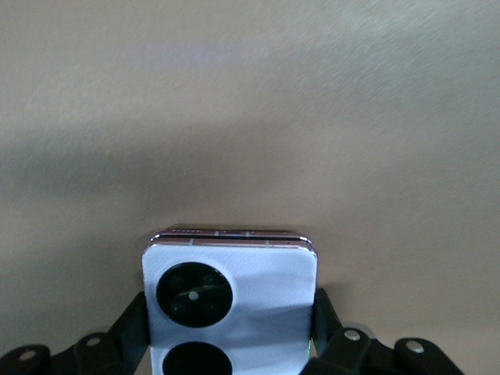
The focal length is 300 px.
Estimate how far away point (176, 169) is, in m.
0.128
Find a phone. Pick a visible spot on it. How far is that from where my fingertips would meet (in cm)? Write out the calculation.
Where the fingertips would meet: pixel (232, 298), depth ≈ 16.4 cm
Phone: pixel (230, 293), depth ≈ 12.6 cm
Ahead = object depth − fingertip depth = 12.6 − 16.4 = -3.8 cm
Right of the fingertips ≈ 0.2 cm
Down from the fingertips ≈ -1.6 cm
Distance = √(ahead² + right² + down²) = √((-3.8)² + 0.2² + (-1.6)²) = 4.1 cm
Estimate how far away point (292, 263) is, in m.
0.125
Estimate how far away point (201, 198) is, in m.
0.131
